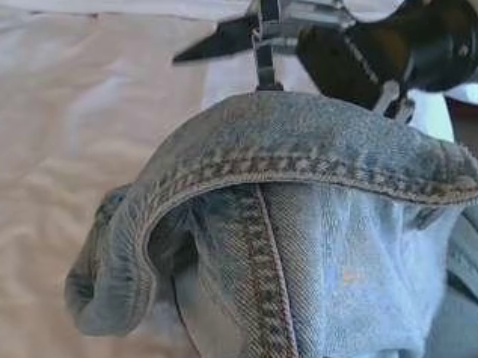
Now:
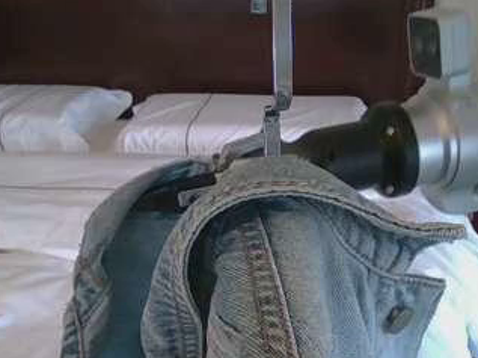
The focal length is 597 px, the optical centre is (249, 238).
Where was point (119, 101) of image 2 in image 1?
out of view
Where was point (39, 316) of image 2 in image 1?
[5, 65]
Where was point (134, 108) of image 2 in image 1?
out of view
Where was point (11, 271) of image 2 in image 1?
out of view
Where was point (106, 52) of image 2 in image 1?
out of view
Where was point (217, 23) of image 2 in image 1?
out of view
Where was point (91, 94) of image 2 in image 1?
out of view
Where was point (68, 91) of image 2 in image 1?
out of view
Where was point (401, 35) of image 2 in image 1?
out of view
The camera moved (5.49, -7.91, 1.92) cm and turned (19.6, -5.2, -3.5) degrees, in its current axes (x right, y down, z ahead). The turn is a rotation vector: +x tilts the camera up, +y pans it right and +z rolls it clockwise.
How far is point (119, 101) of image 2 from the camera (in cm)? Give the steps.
Match in image 1: out of view, so can't triangulate
Depth by eye ≈ 196.7 cm
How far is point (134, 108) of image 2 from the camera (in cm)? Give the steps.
Match in image 1: out of view, so can't triangulate
Depth by eye ≈ 199.1 cm
